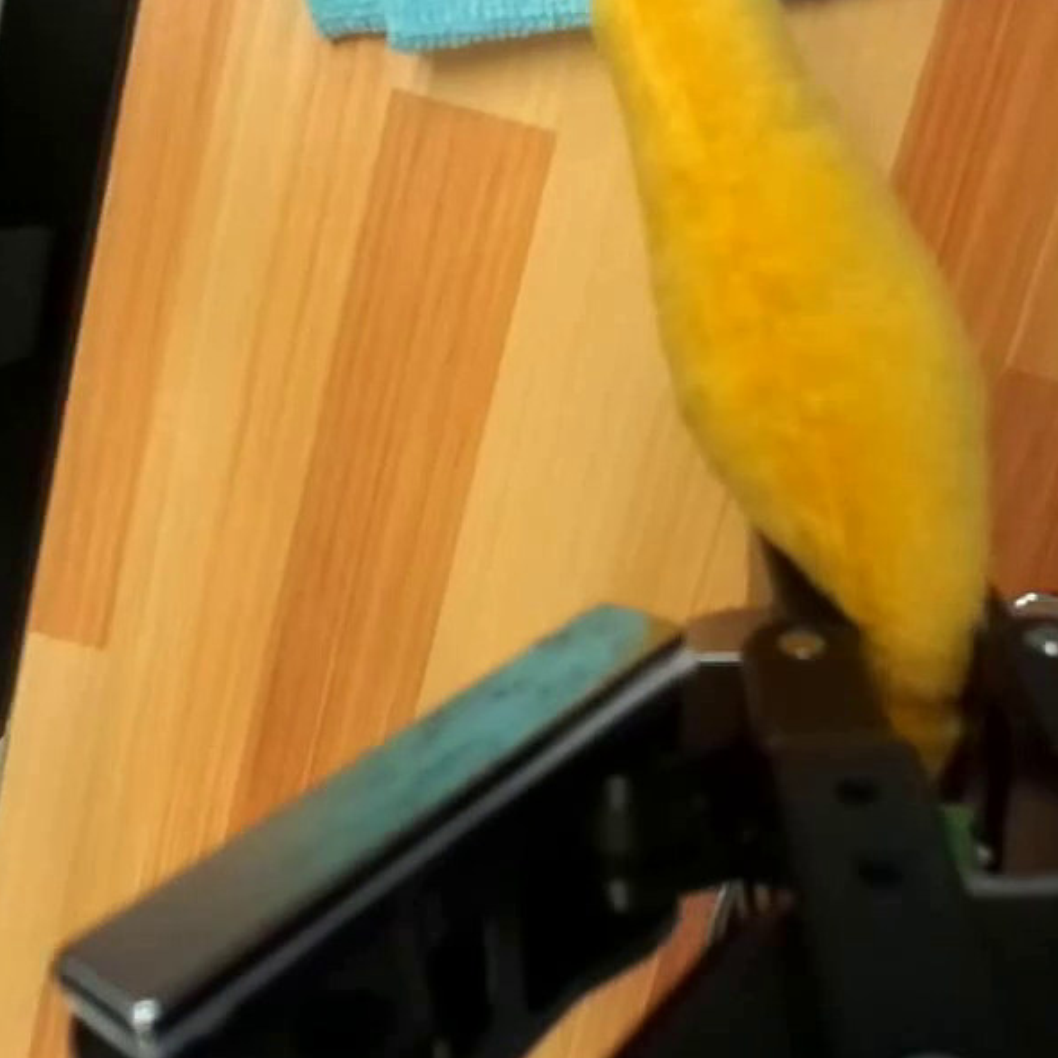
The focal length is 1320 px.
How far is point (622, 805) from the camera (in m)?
0.120
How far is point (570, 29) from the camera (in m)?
0.232
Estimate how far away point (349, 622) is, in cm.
25.6
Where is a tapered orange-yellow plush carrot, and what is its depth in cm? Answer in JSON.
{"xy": [814, 335], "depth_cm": 14.2}
